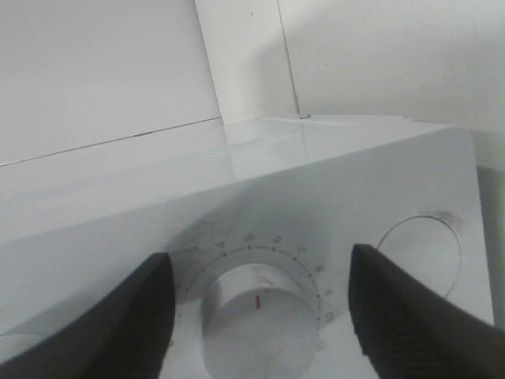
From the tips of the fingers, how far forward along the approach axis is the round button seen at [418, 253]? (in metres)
0.019 metres from the fingertips.
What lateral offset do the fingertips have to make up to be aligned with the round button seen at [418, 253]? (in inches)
It's 2.3 inches right.
